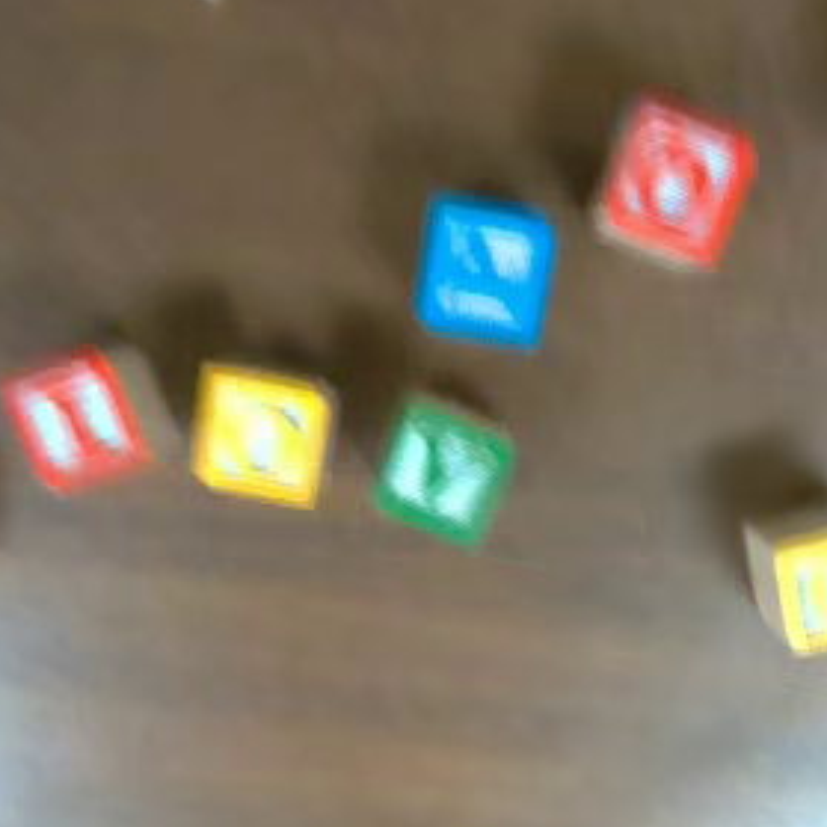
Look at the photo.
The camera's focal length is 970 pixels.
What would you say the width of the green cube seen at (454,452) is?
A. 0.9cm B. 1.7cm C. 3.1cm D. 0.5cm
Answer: C
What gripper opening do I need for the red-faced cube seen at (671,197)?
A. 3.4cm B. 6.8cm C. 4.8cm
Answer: A
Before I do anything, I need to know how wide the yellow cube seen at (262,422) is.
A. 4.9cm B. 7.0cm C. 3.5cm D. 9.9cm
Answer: C
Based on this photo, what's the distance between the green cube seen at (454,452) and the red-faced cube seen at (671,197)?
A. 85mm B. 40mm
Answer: A
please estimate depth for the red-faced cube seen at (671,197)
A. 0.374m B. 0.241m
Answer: B
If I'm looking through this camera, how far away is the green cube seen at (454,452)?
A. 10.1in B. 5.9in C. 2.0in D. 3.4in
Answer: A
